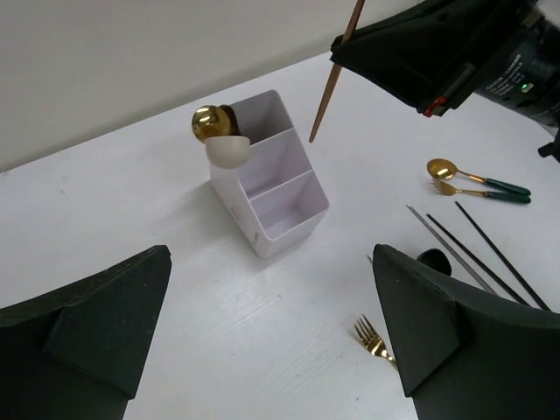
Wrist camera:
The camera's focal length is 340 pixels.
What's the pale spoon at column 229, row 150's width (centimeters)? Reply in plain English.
A gripper closing on the pale spoon at column 229, row 150 needs an opening of about 4.2 centimeters.
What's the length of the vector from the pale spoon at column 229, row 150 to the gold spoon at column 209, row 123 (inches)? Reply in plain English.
A string stretched from the pale spoon at column 229, row 150 to the gold spoon at column 209, row 123 would measure 1.6 inches.
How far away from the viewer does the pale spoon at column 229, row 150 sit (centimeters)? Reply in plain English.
The range from the camera to the pale spoon at column 229, row 150 is 33.2 centimeters.
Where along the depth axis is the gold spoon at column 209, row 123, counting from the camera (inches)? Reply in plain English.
From where the picture was taken, the gold spoon at column 209, row 123 is about 13.6 inches away.
